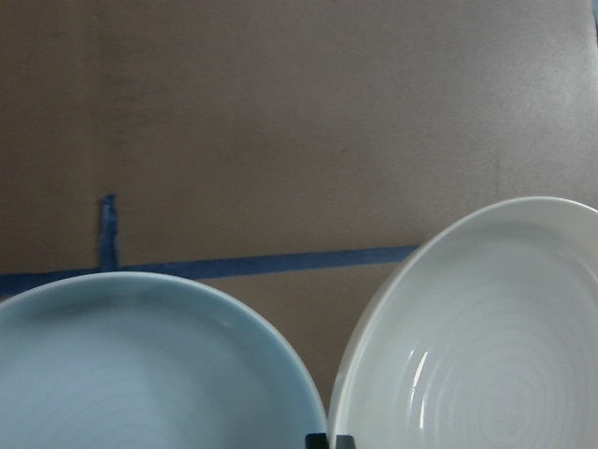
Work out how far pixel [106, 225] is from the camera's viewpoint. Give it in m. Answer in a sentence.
From the lens, pixel [106, 225] is about 0.202 meters away.
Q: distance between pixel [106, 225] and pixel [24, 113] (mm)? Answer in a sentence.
From pixel [106, 225] to pixel [24, 113] it is 60 millimeters.
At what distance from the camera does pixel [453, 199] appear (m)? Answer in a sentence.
Seen from the camera, pixel [453, 199] lies at a depth of 0.282 meters.
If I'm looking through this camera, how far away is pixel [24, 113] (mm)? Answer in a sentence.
Pixel [24, 113] sits 194 millimeters from the camera.
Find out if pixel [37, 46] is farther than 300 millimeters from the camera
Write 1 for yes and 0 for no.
0
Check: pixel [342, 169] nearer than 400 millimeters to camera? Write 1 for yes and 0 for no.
1
